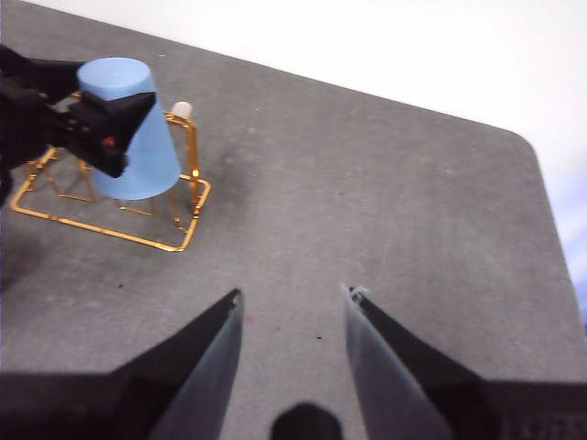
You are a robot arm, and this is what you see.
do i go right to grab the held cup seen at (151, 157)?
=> no
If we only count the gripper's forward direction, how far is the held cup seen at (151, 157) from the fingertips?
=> 0.272 meters
